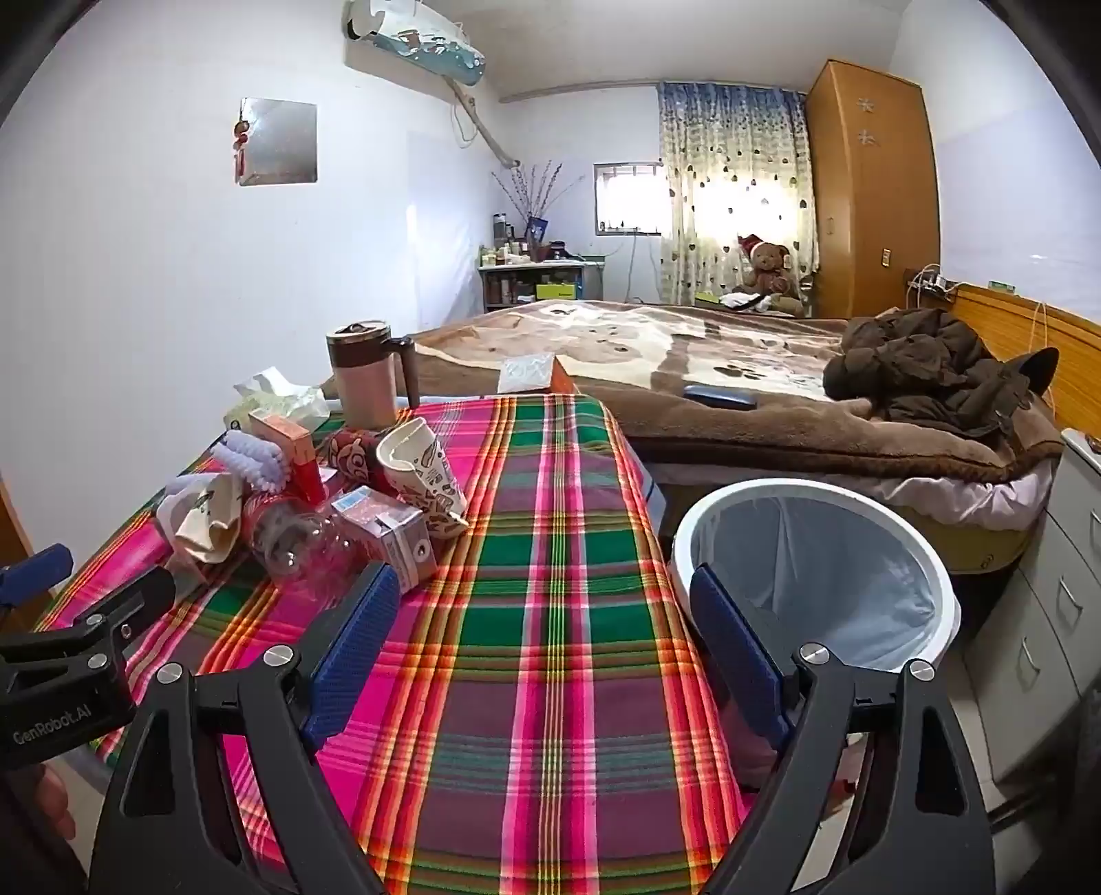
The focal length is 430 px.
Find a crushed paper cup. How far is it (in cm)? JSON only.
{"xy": [403, 470], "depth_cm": 26.5}
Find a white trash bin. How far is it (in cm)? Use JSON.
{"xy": [846, 576], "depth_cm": 32.0}
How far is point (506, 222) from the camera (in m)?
2.602
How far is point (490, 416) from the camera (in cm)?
53.2
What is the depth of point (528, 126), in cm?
232.4
